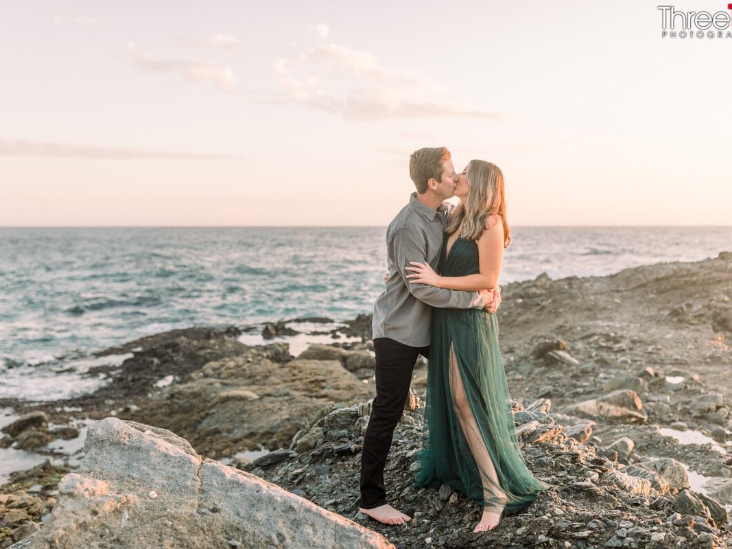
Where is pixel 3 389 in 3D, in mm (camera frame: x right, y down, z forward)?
(-9243, 2933, 14111)

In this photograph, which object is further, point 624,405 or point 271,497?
point 624,405

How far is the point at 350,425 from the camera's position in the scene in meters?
6.35

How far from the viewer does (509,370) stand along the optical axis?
11.8 metres

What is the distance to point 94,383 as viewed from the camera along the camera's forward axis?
1448 centimetres

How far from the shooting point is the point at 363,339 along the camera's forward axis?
63.2ft

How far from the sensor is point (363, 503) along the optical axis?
14.9ft

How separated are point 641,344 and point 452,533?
951 cm

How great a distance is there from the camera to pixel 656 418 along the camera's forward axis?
8173 millimetres

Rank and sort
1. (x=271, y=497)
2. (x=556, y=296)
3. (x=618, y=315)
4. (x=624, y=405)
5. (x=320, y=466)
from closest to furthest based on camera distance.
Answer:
(x=271, y=497) → (x=320, y=466) → (x=624, y=405) → (x=618, y=315) → (x=556, y=296)

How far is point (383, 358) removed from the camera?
13.9ft

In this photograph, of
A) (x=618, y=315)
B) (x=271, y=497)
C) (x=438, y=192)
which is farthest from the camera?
(x=618, y=315)

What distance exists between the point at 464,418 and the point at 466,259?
3.98ft

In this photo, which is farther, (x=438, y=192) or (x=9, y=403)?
(x=9, y=403)

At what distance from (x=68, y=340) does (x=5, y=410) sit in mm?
8040

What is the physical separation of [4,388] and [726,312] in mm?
17870

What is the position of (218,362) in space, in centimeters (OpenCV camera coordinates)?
(-379, 227, 1435)

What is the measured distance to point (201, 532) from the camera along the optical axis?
3079 mm

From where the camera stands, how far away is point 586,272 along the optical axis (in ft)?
122

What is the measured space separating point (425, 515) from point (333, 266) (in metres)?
44.2

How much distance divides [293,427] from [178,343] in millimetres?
9090

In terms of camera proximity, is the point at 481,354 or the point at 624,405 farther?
the point at 624,405

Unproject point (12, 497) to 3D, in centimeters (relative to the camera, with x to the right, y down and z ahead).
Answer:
(-459, 289, 717)
